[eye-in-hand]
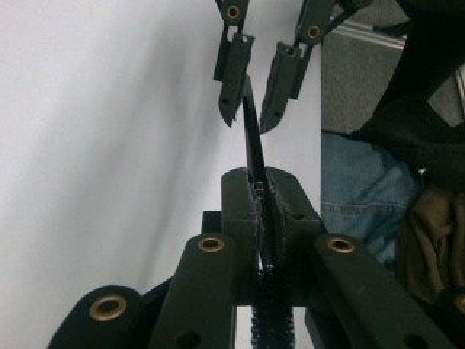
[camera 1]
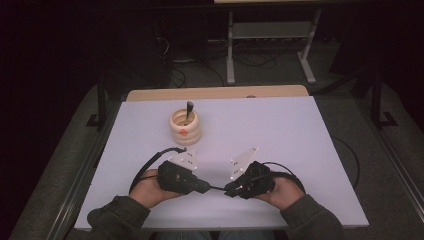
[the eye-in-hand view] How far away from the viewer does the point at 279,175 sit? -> 4 inches
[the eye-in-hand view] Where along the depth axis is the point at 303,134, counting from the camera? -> 10 inches
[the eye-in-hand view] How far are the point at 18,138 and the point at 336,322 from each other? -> 9 inches
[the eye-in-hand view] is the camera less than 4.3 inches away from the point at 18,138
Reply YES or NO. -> NO
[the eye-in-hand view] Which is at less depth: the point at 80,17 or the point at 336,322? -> the point at 336,322
